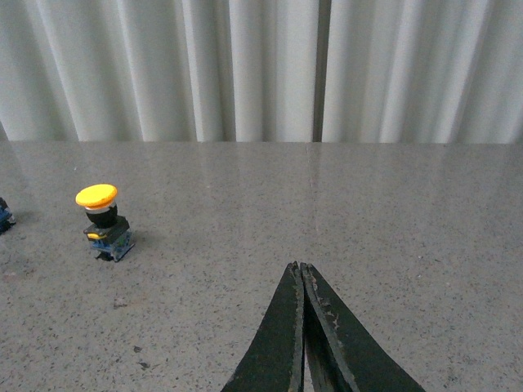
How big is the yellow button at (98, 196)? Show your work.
Real size ~ 3.7 cm
Edges: (76, 196), (115, 196)
Size in the image = 115 - 76 = 39 px
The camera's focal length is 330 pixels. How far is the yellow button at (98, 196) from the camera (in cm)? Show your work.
Depth = focal length * real size / size in the image = 330 * 3.7 / 39 = 31.3 cm
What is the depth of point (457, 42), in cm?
57.2
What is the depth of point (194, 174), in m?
0.528
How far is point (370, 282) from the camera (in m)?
0.313
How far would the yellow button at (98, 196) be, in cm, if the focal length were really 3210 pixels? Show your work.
Depth = focal length * real size / size in the image = 3210 * 3.7 / 39 = 304.5 cm
